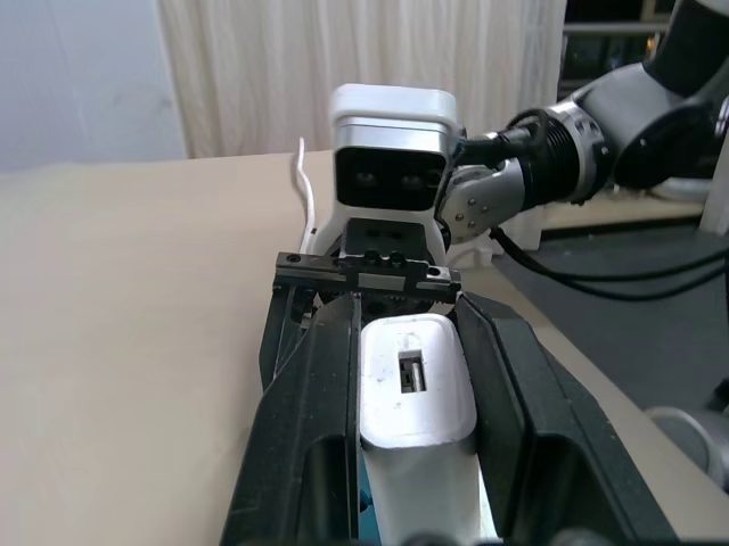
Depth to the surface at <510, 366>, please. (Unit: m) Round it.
0.07 meters
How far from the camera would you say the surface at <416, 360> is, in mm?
90 millimeters
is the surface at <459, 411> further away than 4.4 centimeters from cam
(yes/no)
Yes
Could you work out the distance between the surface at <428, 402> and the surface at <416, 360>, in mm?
11 millimeters
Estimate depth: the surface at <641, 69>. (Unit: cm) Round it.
27 centimeters
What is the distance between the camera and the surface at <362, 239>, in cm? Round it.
19 centimeters
